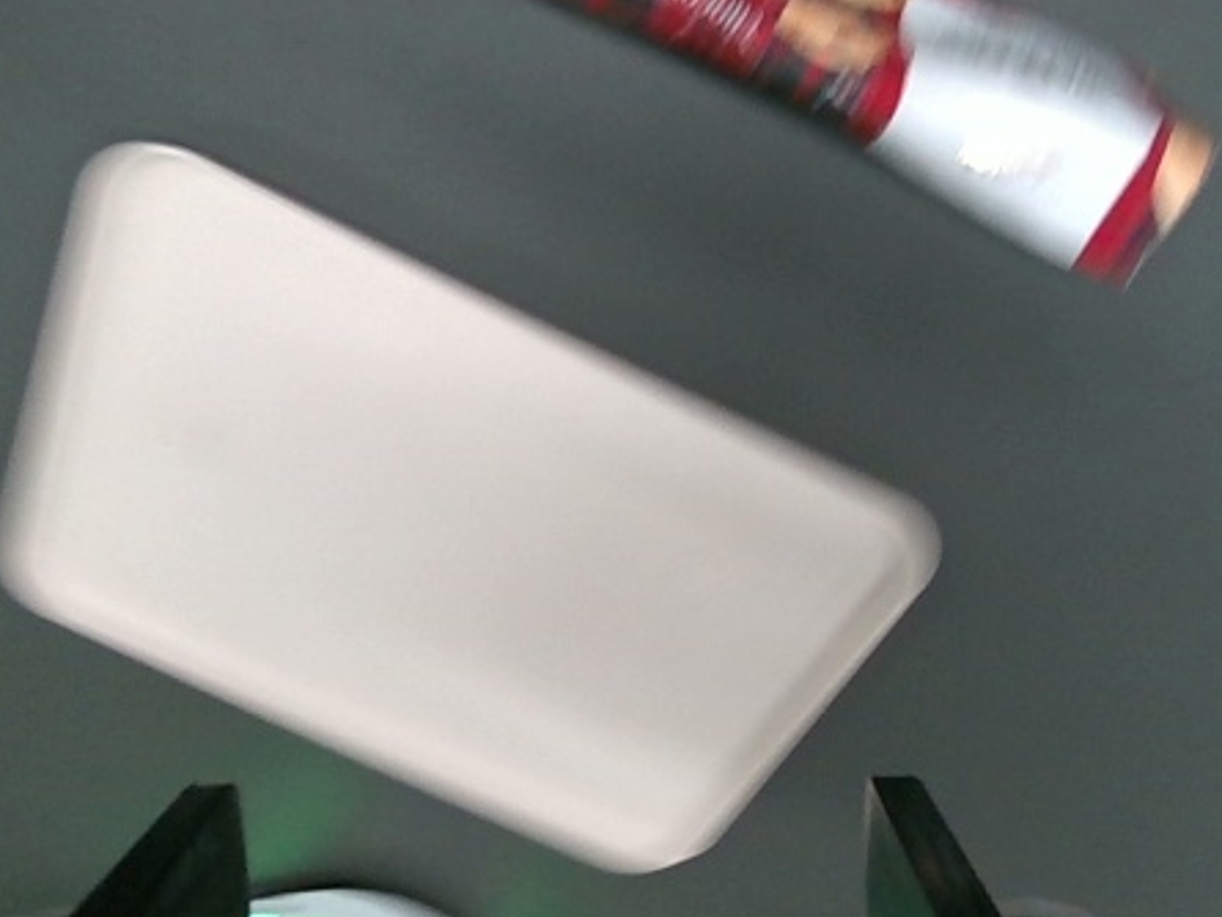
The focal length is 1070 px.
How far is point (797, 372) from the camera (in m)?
0.44
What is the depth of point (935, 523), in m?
0.46
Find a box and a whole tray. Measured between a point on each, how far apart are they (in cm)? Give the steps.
Box: at (781, 6), depth ≈ 32.6 cm
Whole tray: at (454, 501), depth ≈ 48.6 cm
Offset in the image plane ≈ 20.4 cm
Depth offset = 48.6 - 32.6 = 16.0 cm
Straight-line distance = sqrt(offset in the image plane^2 + depth offset^2) = sqrt(20.4^2 + 16.0^2) = 25.9 cm
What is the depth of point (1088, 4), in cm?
36.3
